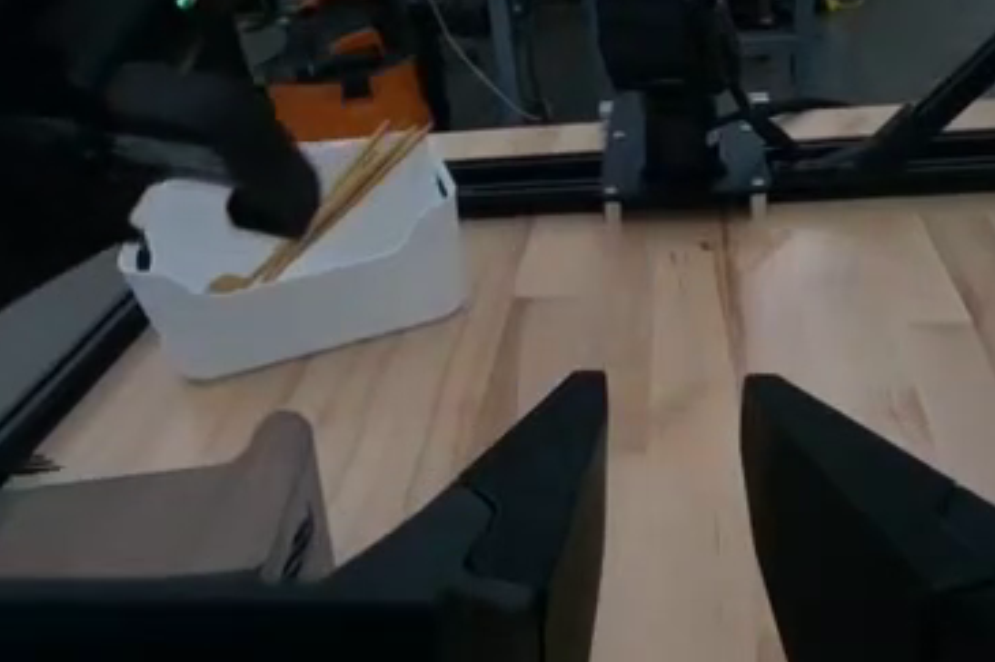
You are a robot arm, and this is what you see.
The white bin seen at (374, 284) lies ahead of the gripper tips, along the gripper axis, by 40 cm.
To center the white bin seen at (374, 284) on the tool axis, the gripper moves 15 cm left and 13 cm down.
